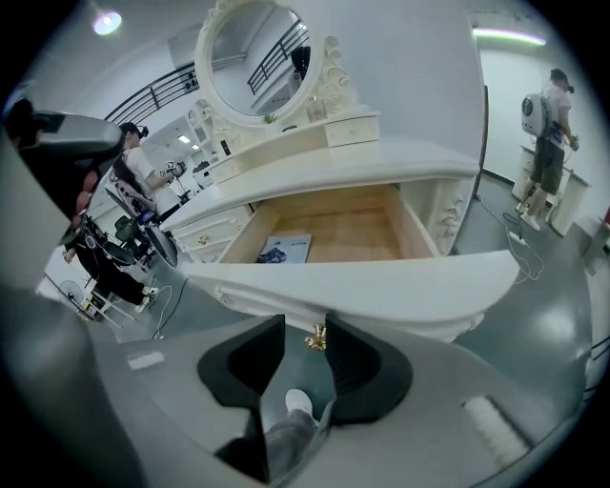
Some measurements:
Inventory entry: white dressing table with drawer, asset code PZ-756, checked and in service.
[request] depth from camera for the spot at (x=286, y=116)
(in mm)
[reply] about 459 millimetres
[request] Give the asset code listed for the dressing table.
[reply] PZ-756
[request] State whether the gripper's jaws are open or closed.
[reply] The gripper's jaws are open, with a gap between them.
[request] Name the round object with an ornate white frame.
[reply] A mirror
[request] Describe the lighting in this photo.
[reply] The room is brightly lit, with ceiling lights visible, while the corners of the image are dark.
[request] how about the blue-and-white booklet @ (x=284, y=248), is it farther than 220 millimetres from the camera
[reply] yep
[request] How far does the camera sit from the spot at (x=298, y=246), in mm?
[reply] about 313 millimetres
[request] How far is the spot at (x=348, y=116) from me, looking through this camera, in mm?
[reply] about 348 millimetres
